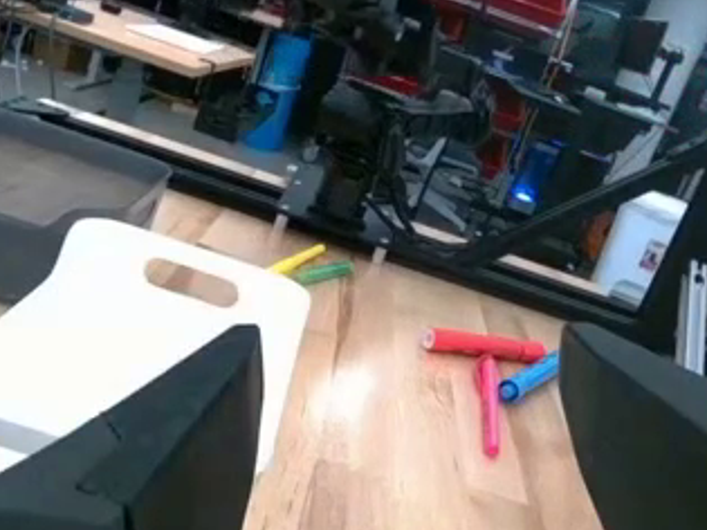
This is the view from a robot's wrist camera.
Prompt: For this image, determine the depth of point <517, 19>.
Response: approx. 446.0 cm

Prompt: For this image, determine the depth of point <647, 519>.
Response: approx. 8.4 cm

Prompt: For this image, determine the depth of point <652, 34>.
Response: approx. 384.1 cm

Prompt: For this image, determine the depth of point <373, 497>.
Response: approx. 40.8 cm

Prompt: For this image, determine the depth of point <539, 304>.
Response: approx. 79.2 cm

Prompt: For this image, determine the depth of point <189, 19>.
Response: approx. 255.4 cm

